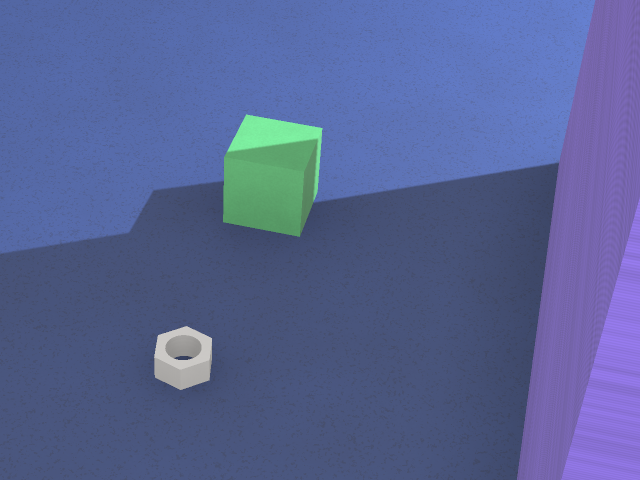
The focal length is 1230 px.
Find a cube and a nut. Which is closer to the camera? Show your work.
Cube: pixel (271, 175), depth ≈ 48.7 cm
Nut: pixel (183, 369), depth ≈ 42.5 cm
Compare the depths: 42.5 < 48.7
Closer: nut
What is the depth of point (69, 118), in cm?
56.0
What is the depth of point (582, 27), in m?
0.659
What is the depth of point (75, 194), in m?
0.515
